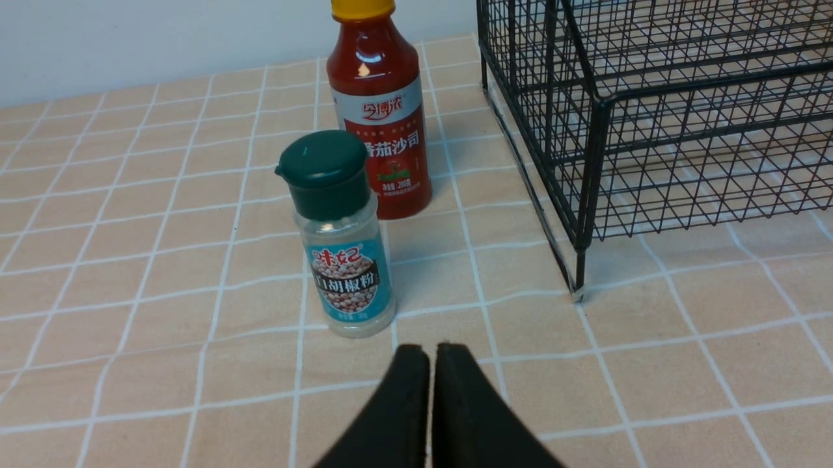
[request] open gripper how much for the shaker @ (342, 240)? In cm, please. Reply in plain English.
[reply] The real width of the shaker @ (342, 240) is roughly 3.5 centimetres.
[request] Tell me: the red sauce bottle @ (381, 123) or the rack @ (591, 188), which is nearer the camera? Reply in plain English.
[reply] Between the rack @ (591, 188) and the red sauce bottle @ (381, 123), the nearer to the camera turns out to be the rack.
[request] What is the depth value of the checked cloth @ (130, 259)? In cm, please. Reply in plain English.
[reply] The estimated depth of the checked cloth @ (130, 259) from the camera is 36.1 centimetres.
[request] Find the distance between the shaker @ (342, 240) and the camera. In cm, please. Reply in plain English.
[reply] From where the picture was taken, the shaker @ (342, 240) is about 25.3 centimetres away.
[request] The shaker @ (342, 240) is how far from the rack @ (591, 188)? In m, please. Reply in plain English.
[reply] Taking depth into account, the rack @ (591, 188) and the shaker @ (342, 240) are 0.107 metres apart.
